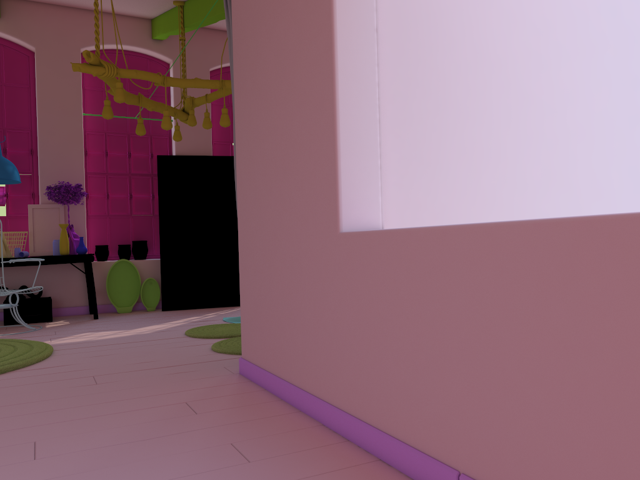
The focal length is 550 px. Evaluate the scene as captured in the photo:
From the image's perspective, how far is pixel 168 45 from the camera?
8.01m

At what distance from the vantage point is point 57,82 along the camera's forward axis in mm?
7346

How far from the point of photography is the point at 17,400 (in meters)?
3.25

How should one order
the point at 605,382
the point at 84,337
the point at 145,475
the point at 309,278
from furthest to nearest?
the point at 84,337, the point at 309,278, the point at 145,475, the point at 605,382

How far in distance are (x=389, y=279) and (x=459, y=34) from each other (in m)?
1.55

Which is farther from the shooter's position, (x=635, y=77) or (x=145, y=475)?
(x=635, y=77)

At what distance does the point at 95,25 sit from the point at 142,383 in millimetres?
3072

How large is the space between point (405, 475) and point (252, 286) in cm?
177

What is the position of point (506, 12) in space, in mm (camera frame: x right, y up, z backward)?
(1044, 1311, -3101)

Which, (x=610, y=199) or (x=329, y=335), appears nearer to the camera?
(x=329, y=335)

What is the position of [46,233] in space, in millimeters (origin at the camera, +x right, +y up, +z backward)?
(-3549, 168, -7193)

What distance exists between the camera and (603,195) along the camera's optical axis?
3.47 metres

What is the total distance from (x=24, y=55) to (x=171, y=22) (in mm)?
2205

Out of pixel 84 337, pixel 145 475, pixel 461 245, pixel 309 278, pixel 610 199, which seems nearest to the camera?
pixel 461 245

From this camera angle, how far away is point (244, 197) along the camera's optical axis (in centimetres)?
364

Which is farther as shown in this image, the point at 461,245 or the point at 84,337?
the point at 84,337

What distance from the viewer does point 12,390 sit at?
350 centimetres

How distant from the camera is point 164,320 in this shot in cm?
660

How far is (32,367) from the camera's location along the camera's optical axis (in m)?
4.16

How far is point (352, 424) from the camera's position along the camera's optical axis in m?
2.43

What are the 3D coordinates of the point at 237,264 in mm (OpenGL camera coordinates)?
(-1193, -254, -7985)

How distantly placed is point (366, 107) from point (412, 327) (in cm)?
110

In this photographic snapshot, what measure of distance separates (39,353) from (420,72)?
369cm
